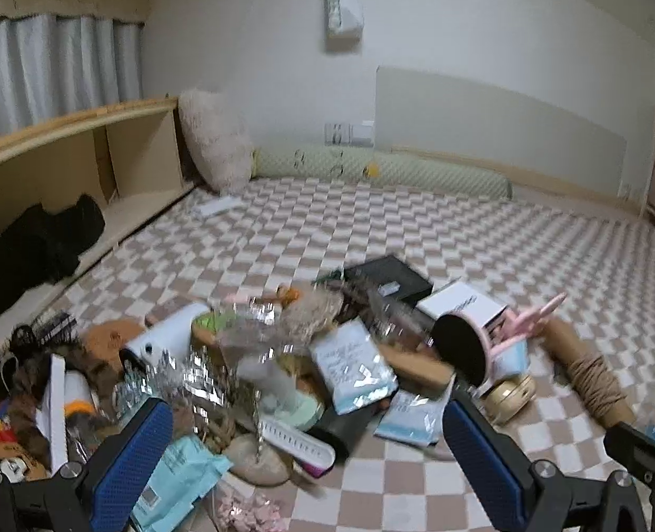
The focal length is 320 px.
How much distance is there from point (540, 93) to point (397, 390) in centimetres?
121.8

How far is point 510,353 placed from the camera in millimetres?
319

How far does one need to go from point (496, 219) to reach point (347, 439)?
0.79 metres

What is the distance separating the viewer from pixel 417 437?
277mm

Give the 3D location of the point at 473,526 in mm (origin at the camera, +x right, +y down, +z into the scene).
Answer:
(134, 218, 191)

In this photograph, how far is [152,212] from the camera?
718 millimetres

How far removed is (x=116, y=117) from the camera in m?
0.53

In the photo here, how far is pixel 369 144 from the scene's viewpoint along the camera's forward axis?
1084 mm

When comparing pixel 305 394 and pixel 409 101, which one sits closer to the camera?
pixel 305 394

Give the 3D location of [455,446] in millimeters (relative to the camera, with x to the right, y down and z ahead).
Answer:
(46, 61, 94)

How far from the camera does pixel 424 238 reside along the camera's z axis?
688 millimetres

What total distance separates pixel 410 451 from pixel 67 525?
306 mm

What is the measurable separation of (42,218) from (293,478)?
0.63m

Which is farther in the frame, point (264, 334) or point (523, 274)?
point (523, 274)

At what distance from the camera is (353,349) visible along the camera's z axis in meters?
0.33

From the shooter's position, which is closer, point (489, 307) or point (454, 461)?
point (454, 461)

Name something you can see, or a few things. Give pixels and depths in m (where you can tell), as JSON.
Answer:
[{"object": "wooden shelf", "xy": [45, 168], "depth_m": 0.542}, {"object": "black garment", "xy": [29, 247], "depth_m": 0.380}, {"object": "fluffy pillow", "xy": [216, 142], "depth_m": 0.812}, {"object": "grey curtain", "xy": [13, 79]}]

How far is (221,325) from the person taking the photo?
1.033ft
